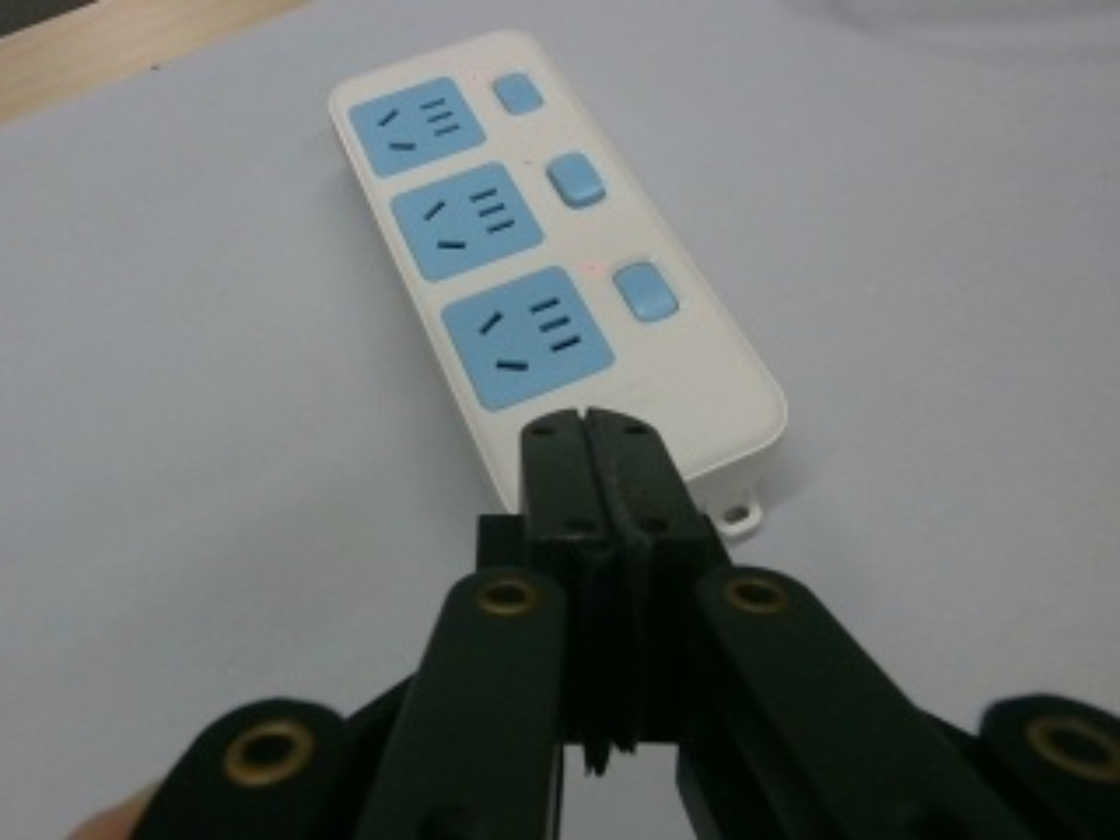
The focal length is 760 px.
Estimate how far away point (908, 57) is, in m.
0.276
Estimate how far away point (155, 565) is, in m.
0.196
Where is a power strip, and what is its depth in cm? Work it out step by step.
Pixel: (575, 320)
Opposite edges: (437, 358), (680, 248)
Apparent size = √((680 − 437)² + (358 − 248)²) = 267 px
Real size ≈ 7.0 cm
Depth = focal length × real size ÷ apparent size = 760 × 7.0 ÷ 267 = 19.9 cm
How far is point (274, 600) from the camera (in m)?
0.190
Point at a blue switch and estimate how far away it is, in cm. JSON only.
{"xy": [642, 285], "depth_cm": 19.3}
